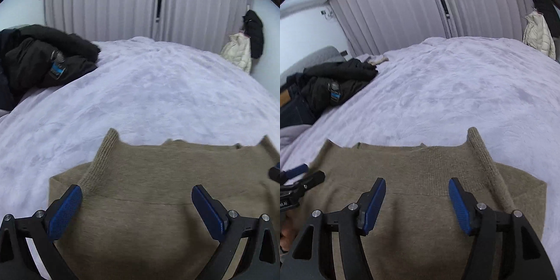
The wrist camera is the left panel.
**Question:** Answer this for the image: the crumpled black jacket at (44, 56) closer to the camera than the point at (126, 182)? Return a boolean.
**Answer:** False

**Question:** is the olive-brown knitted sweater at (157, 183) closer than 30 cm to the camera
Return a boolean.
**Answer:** True

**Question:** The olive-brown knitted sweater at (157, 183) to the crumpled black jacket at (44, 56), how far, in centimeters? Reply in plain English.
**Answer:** A straight line from the olive-brown knitted sweater at (157, 183) to the crumpled black jacket at (44, 56) would be 40.6 cm long.

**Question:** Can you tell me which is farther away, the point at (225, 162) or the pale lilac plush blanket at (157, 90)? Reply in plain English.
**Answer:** Of the point at (225, 162) and the pale lilac plush blanket at (157, 90), the more remote from the camera is the pale lilac plush blanket at (157, 90).

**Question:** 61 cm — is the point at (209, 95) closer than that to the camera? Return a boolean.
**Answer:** True

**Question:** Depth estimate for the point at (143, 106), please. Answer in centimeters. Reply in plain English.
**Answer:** The point at (143, 106) lies at roughly 24.5 cm from the camera.

